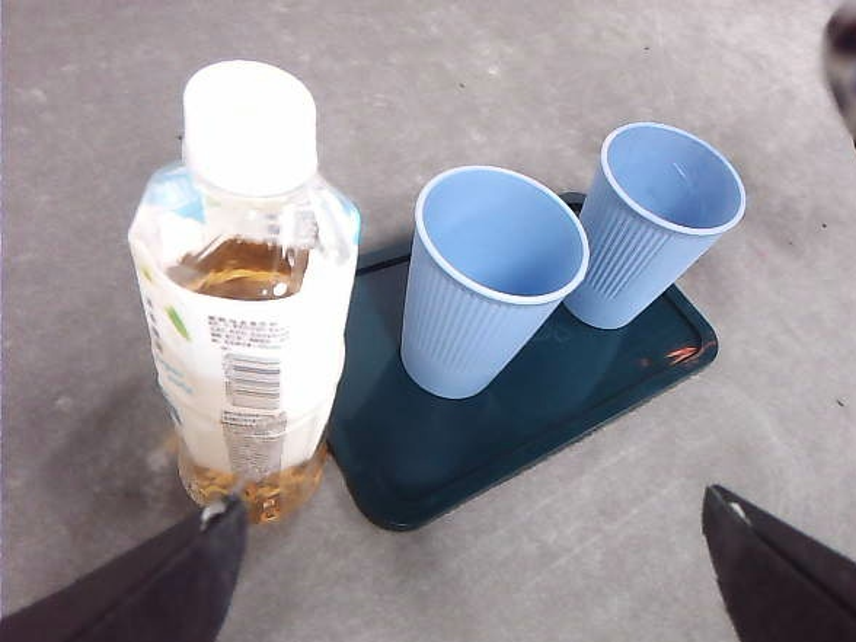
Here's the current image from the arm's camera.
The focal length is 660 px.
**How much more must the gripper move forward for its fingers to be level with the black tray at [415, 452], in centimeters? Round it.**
20 cm

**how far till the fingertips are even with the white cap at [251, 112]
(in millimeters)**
62 mm

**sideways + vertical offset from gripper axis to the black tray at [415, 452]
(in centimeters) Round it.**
3 cm left, then 10 cm down

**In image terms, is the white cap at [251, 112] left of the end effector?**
yep

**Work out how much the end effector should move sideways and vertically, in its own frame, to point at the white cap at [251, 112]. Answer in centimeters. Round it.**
5 cm left, then 7 cm up

